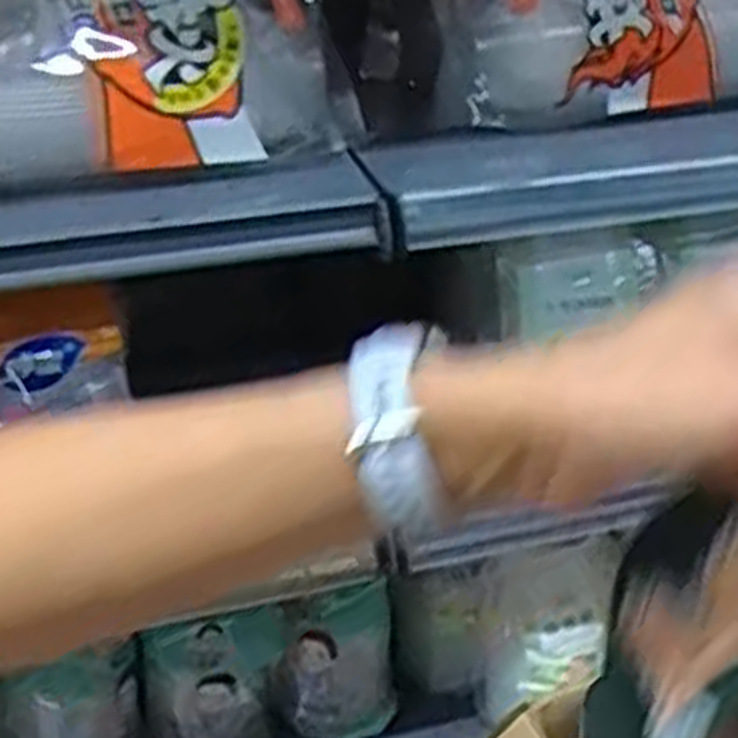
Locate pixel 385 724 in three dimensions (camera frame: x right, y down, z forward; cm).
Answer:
(1.7, 35.9, 116.8)

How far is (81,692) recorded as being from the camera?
1.06 metres

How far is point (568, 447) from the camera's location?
31.0 centimetres

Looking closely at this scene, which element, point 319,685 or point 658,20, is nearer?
point 658,20

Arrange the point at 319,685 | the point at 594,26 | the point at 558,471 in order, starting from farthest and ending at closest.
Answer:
the point at 319,685, the point at 594,26, the point at 558,471

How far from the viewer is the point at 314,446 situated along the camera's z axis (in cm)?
32.2

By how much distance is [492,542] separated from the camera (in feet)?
3.06

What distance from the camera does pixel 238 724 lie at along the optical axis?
112.4 centimetres

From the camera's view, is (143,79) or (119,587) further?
(143,79)

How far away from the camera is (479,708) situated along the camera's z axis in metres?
1.19

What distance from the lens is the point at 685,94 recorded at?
2.913ft

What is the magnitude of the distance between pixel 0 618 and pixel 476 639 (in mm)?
900

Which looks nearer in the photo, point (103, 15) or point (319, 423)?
point (319, 423)

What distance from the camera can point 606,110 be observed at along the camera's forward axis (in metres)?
0.87

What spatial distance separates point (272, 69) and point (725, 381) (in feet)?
1.82

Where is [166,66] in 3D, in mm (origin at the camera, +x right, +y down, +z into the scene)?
(-134, -200, 750)

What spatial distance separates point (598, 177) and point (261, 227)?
25.5 centimetres

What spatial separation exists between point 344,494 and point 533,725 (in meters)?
0.60

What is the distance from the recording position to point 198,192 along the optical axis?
785mm

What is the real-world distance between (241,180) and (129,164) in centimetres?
7.7

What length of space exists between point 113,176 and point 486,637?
0.63 metres

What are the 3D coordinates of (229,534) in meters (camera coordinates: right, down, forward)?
(-0.039, 0.046, 0.324)

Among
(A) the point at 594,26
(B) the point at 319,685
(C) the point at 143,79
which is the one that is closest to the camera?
(C) the point at 143,79
